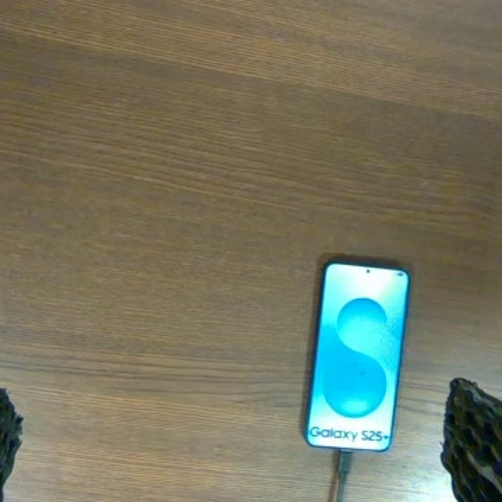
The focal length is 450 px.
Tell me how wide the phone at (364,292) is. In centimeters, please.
7.5 cm.

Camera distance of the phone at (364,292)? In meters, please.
0.383 m.

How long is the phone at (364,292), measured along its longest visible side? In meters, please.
0.160 m.

